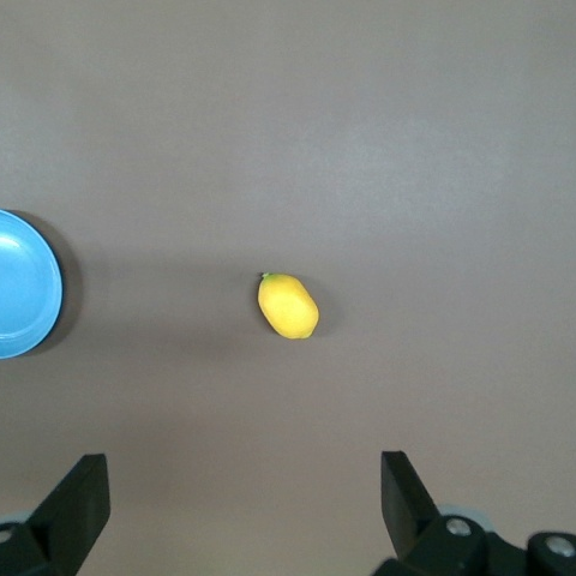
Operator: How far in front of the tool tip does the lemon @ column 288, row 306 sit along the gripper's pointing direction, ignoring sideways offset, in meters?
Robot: 0.384 meters
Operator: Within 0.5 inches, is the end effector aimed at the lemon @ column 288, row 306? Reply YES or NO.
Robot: NO
